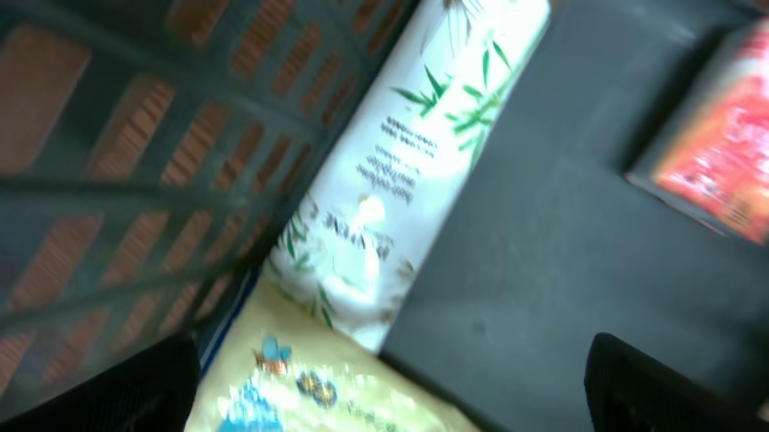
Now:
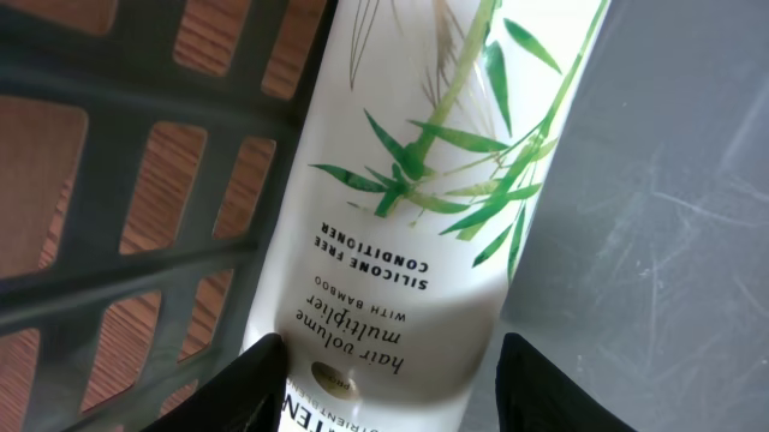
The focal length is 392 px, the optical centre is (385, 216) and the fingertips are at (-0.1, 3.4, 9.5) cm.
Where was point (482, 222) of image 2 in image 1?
[465, 129]
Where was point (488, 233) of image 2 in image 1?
[466, 136]
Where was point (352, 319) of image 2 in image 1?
[393, 169]
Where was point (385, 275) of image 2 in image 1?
[416, 147]
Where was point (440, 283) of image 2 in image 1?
[441, 156]
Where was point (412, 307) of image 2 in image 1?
[425, 167]
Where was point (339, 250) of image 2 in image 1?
[395, 131]
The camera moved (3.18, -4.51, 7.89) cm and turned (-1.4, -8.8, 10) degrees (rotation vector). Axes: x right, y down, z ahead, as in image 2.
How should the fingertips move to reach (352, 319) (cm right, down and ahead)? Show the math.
Match in image 1: (393, 169)
Lens distortion: small
Without the rotation = (393, 169) rotated by (1.4, 8.8, -10) degrees = (444, 153)
Disparity in y = 153 - 319 = -166 px
Pixels from centre = 153 - 216 = -63 px
Depth = (focal length * move down - pixels from centre * move ahead) / disparity = (392 * (-4.51) - (-63) * 7.89) / (-166) = (-1767.92 - (-497.07)) / (-166) = -1270.85 / (-166) = 7.7 cm
Right of the camera = (x - centre x) * depth / focal length = (352 - 385) * 7.7 / 392 = -0.6 cm
Down from the camera = (y - centre y) * depth / focal length = (319 - 216) * 7.7 / 392 = 2.0 cm
From the fingertips = (right, down, depth) - fingertips = (-0.6, 2.0, 7.7) - (-0.1, 3.4, 9.5) = (-0.5, -1.4, -1.8) cm
Between the fingers? no
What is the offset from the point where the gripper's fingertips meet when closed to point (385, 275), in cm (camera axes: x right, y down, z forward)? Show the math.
Match in image 1: (416, 147)
Lens distortion: small
Without the rotation = (416, 147) rotated by (1.4, 8.8, -10) degrees = (464, 126)
Disparity in y = 126 - 275 = -149 px
Pixels from centre = 126 - 216 = -90 px
Depth = (focal length * move down - pixels from centre * move ahead) / disparity = (392 * (-4.51) - (-90) * 7.89) / (-149) = (-1767.92 - (-710.1)) / (-149) = -1057.82 / (-149) = 7.1 cm
Right of the camera = (x - centre x) * depth / focal length = (385 - 385) * 7.1 / 392 = 0.0 cm
Down from the camera = (y - centre y) * depth / focal length = (275 - 216) * 7.1 / 392 = 1.1 cm
From the fingertips = (right, down, depth) - fingertips = (0.0, 1.1, 7.1) - (-0.1, 3.4, 9.5) = (0.1, -2.3, -2.4) cm
Between the fingers? no
